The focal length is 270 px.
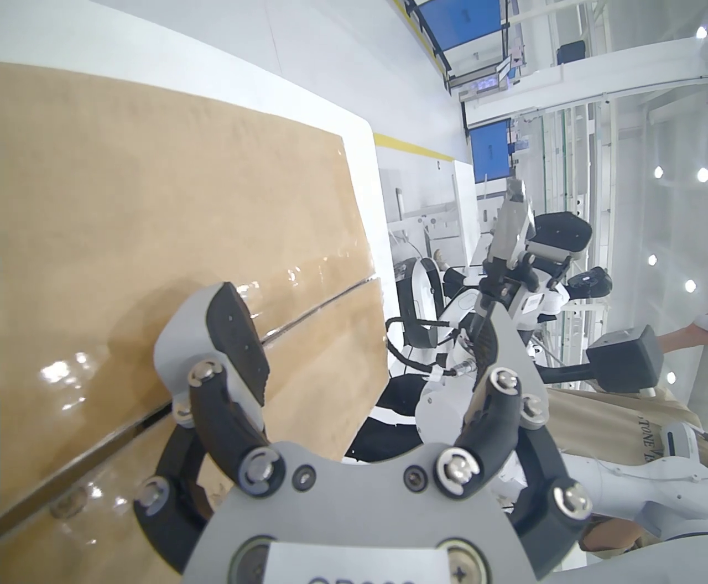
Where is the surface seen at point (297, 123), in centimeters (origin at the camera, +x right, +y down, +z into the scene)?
(-4.0, -10.8, 16.6)

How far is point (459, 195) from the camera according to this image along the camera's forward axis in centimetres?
145.5

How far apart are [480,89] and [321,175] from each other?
265.47 inches

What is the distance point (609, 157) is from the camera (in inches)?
193.62

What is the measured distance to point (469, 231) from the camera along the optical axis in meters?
1.667

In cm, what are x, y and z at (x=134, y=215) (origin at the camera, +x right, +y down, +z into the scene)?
(-7.9, -2.7, 8.8)

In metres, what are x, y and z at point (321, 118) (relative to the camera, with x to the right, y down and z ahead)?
(-0.068, -0.308, 0.457)

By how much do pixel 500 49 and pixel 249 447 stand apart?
6.047 meters

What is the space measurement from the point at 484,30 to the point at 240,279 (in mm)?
5276

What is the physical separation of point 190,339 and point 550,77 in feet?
23.110

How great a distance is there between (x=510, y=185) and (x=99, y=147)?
22.7 centimetres

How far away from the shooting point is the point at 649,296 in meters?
4.995

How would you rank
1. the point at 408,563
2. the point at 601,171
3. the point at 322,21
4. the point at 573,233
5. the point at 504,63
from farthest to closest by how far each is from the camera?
the point at 601,171, the point at 504,63, the point at 322,21, the point at 573,233, the point at 408,563

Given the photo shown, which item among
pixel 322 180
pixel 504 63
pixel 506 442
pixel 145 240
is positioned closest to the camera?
pixel 506 442

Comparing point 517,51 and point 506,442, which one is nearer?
point 506,442

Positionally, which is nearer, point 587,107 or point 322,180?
point 322,180

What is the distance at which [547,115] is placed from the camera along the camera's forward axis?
5259 mm

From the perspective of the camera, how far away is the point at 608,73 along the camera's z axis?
411.5 cm

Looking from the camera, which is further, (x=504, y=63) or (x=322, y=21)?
(x=504, y=63)

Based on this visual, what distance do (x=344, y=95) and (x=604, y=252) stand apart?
253.03 inches

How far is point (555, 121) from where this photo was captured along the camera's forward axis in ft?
17.191

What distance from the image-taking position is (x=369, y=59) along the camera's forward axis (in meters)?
2.013

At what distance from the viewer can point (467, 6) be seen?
291.0cm
